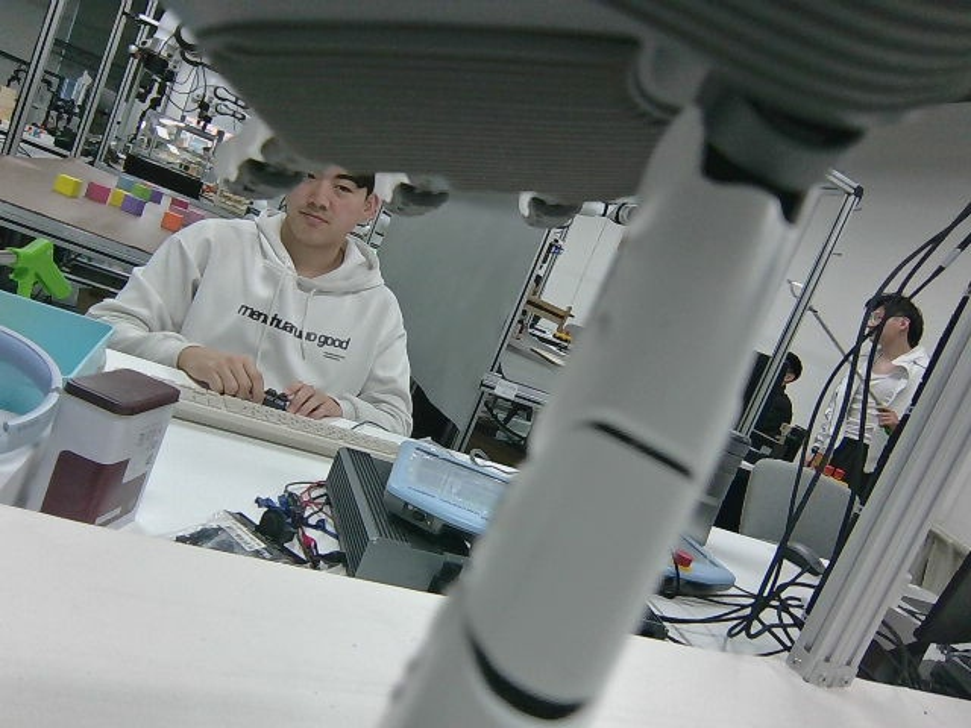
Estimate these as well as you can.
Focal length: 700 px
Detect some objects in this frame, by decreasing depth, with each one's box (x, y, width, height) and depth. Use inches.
white keyboard: [173, 384, 226, 77]; 38.0 in
light blue plastic bin: [0, 291, 112, 88]; 32.3 in

